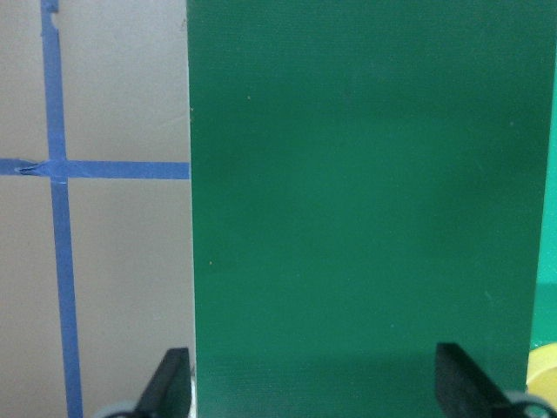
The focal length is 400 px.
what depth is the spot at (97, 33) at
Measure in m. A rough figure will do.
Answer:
Roughly 0.23 meters.
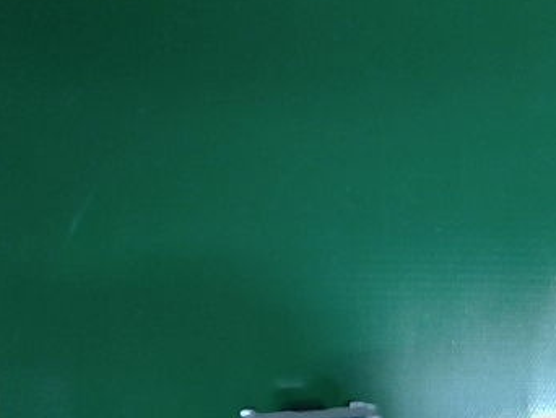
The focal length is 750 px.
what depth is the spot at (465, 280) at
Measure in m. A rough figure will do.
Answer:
Roughly 0.19 meters.
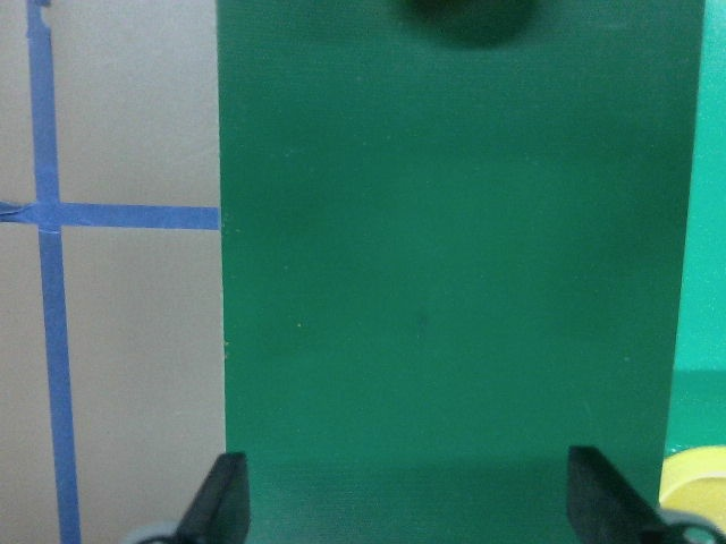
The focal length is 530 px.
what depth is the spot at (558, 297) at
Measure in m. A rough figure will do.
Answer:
Roughly 0.17 meters.
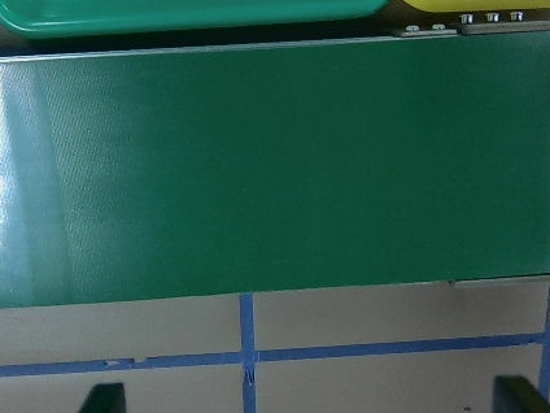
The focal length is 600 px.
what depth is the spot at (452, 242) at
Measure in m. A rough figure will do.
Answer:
Roughly 0.37 meters.
